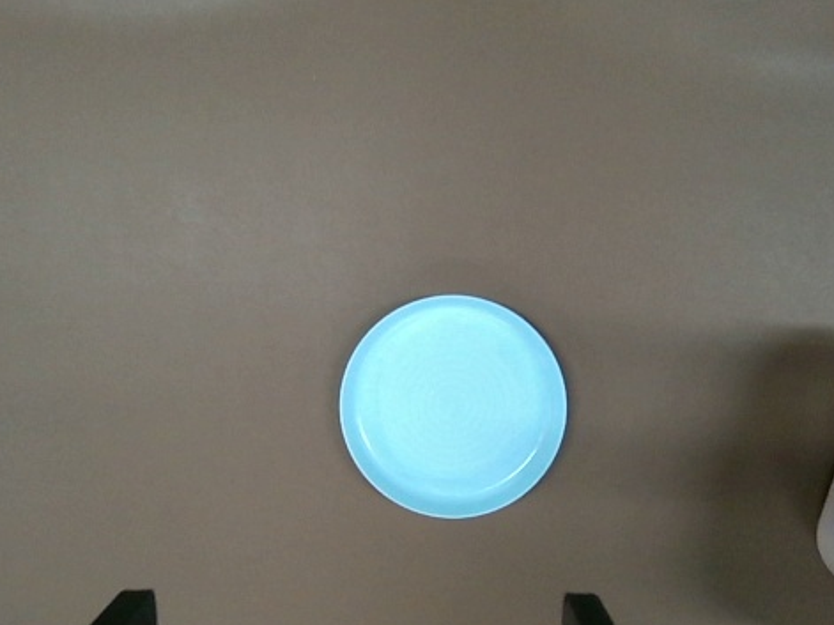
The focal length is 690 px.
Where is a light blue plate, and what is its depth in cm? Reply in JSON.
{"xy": [454, 386], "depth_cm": 57.5}
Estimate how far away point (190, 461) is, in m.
0.61
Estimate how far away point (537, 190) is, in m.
0.56
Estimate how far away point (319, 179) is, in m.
0.57
